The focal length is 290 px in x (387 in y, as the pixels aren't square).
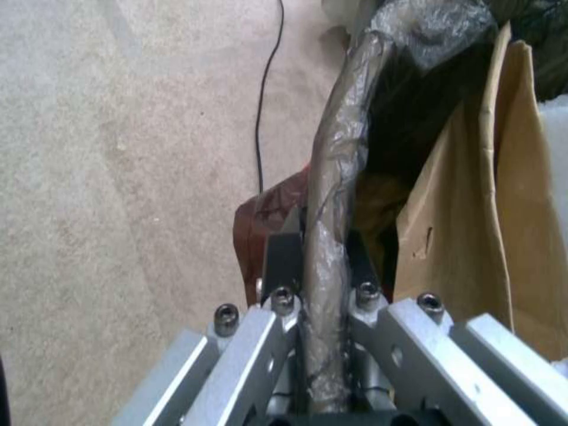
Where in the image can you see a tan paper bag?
(474,237)

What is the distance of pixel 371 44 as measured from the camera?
0.417 feet

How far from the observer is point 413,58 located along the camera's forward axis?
0.441 feet

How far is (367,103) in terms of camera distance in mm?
123

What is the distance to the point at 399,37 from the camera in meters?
0.13

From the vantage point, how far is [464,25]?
13.8 cm

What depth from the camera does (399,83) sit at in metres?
0.14
